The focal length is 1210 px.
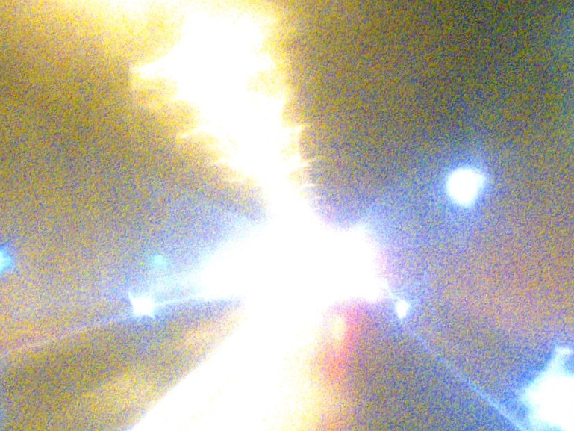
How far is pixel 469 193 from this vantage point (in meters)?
28.6

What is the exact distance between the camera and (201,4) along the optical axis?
17.6 metres

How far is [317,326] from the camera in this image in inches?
1460

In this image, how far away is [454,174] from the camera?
28829 mm

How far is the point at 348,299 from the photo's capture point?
37.1 m

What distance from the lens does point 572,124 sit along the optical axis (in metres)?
16.6

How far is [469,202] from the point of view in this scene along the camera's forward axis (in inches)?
1178
